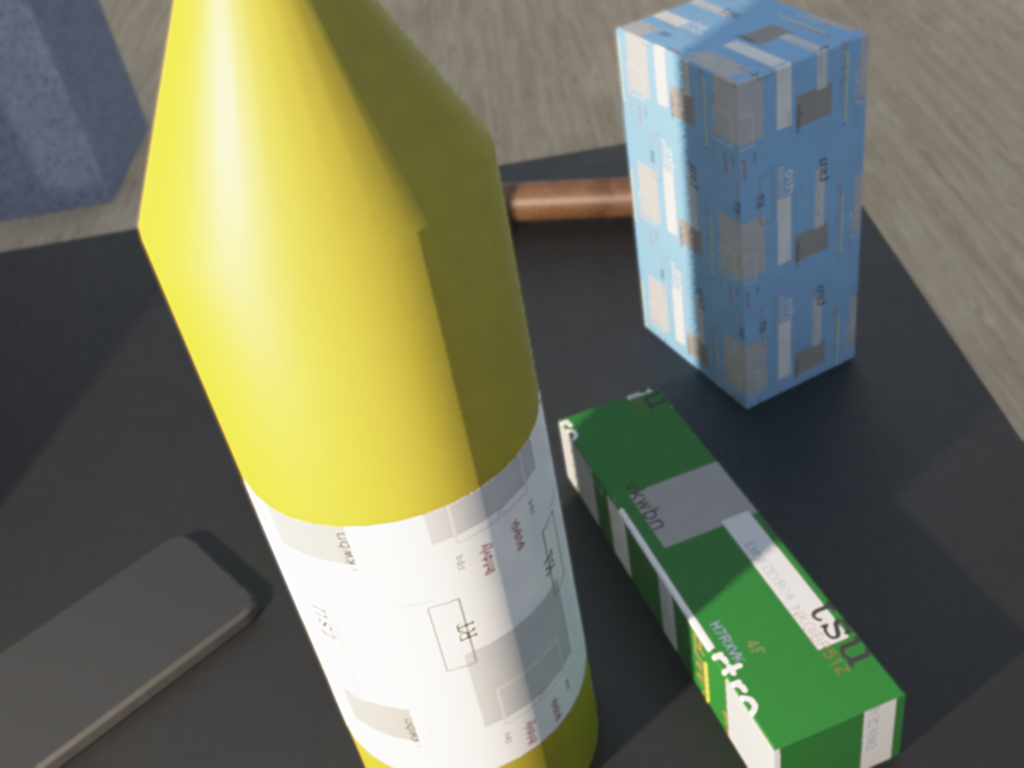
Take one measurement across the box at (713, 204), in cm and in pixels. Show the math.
True span ≈ 11.0 cm
Edges: (633, 204), (860, 204)
Span in the image = 860 - 633 = 227 px
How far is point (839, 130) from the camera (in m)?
0.459
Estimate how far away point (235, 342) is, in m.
0.245
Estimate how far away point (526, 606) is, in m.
0.316
